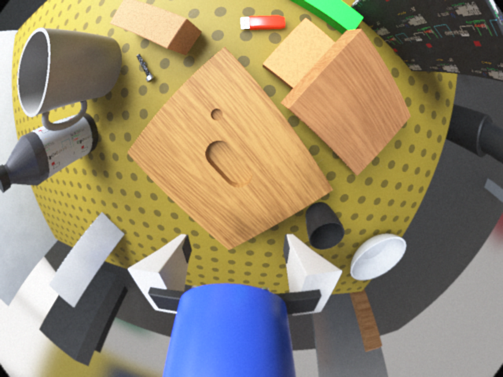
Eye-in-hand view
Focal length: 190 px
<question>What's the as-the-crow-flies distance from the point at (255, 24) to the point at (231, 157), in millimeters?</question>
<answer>158 millimeters</answer>
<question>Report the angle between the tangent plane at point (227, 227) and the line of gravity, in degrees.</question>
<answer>90 deg</answer>
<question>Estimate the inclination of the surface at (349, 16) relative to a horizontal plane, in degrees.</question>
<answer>0 deg</answer>
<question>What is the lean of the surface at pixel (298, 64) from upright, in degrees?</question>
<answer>90 deg</answer>
